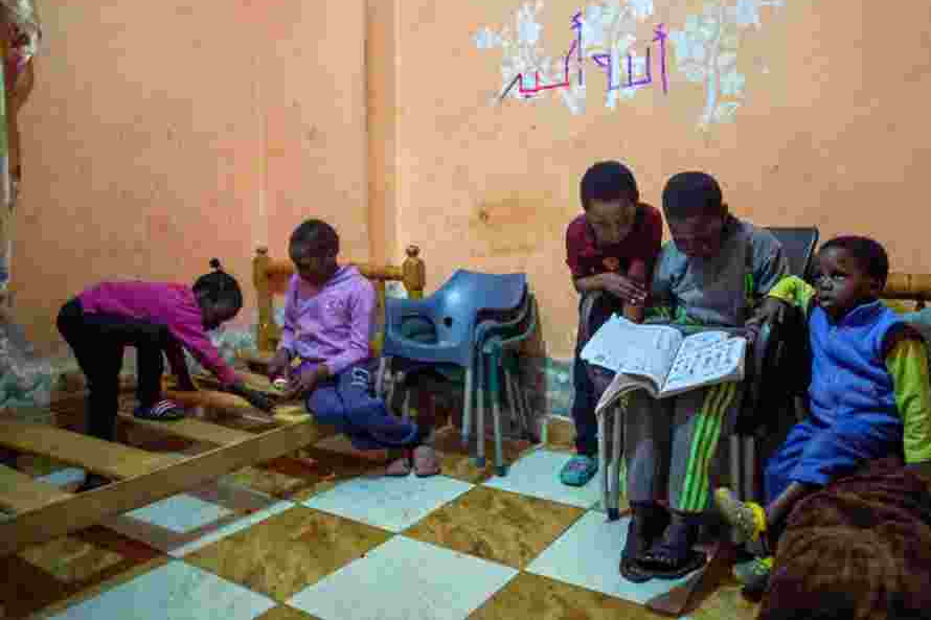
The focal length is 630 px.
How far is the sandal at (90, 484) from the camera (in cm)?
207.3
